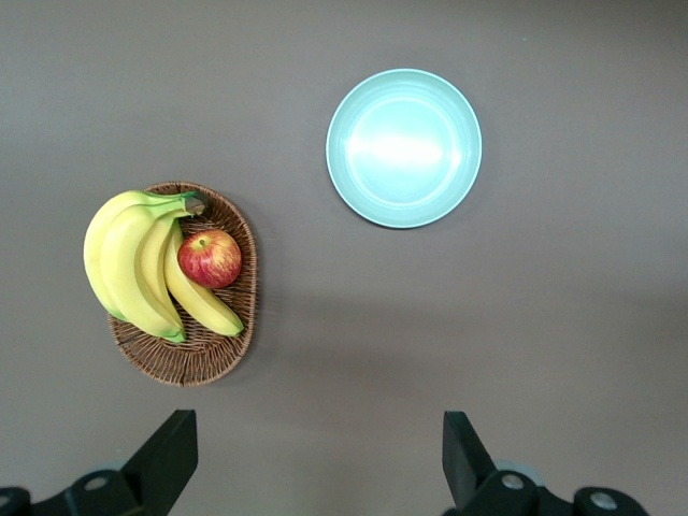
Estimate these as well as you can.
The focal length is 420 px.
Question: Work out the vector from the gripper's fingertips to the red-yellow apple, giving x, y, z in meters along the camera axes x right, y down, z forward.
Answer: (-0.158, -0.066, 0.347)

